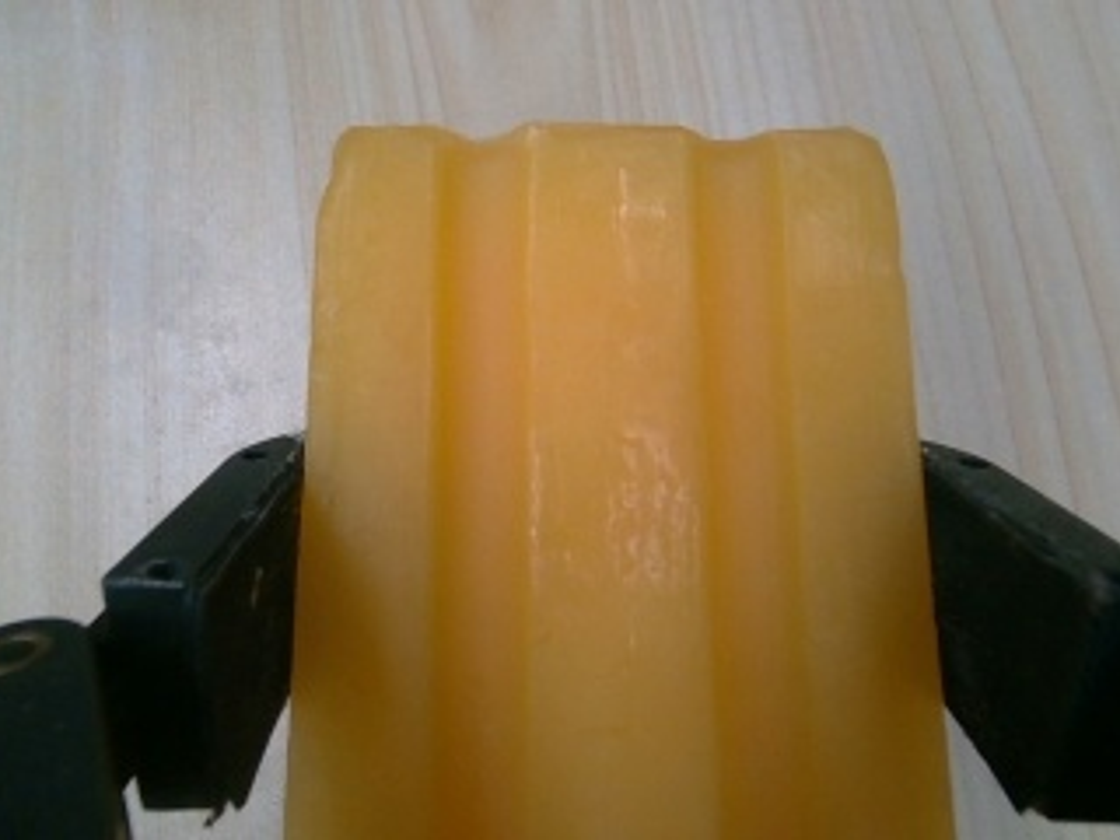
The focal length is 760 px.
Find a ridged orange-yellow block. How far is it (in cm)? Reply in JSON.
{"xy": [621, 645], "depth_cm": 7.3}
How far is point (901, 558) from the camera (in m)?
0.078
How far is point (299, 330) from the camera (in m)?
0.180
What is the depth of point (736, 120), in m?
0.189
